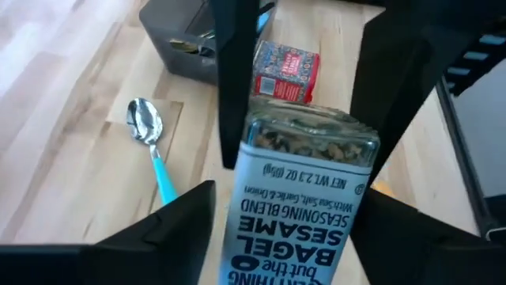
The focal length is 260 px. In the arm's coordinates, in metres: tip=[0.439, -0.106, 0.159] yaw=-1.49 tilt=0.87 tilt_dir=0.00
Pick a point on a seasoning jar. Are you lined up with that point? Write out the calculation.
Seasoning jar: at (296, 202)
Going straight down, the gripper lands at: (278, 189)
Offset right in the image ≈ 0.000 m
Offset up in the image ≈ -0.015 m
Image right, in the arm's axes = (cos(yaw), sin(yaw)) = (cos(-1.49), sin(-1.49)) = (0.081, -0.997)
Image up, in the arm's axes = (-sin(yaw), cos(yaw)) = (0.997, 0.081)
Move = offset right × image right + offset up × image up = 0.000 × (0.081, -0.997) + (-0.015) × (0.997, 0.081) = (-0.015, -0.001) m
Target = tip + move = (0.439, -0.106) + (-0.015, -0.001) = (0.424, -0.107) m
Length of the move = √((-0.015)² + (-0.001)²) = 0.015 m
Lined up (within 0.02 m)? 0.015 < 0.02, so yes
